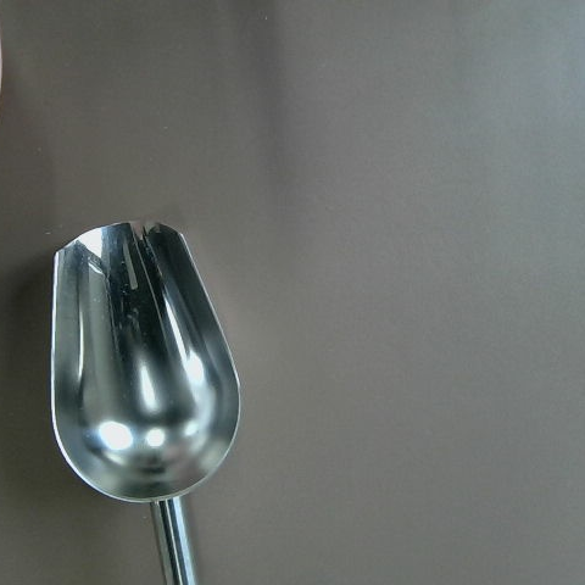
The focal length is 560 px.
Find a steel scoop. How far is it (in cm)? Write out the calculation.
Position in the image: (146, 386)
Opposite edges: (53, 403), (238, 403)
Apparent size = 238 - 53 = 185 px
Actual size ~ 9.8 cm
Depth = focal length * actual size / apparent size = 560 * 9.8 / 185 = 29.7 cm
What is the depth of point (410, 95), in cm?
33.1
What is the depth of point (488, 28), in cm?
33.1
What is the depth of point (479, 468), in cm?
35.1
